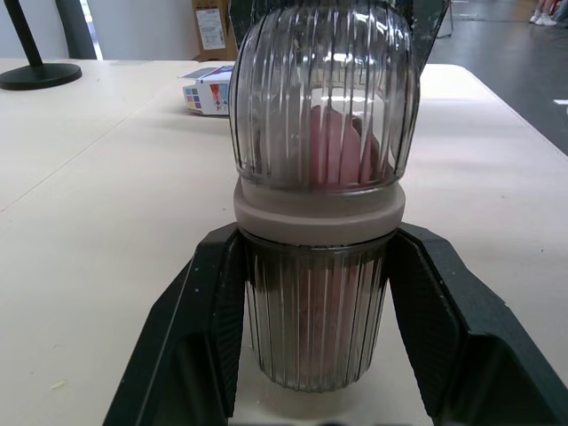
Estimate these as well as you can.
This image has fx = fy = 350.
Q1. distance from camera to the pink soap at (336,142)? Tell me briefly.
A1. 6.6 cm from the camera.

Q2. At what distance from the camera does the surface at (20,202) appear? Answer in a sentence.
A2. It's 24.0 cm away.

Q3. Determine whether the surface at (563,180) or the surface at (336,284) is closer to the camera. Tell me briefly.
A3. The surface at (336,284), it seems.

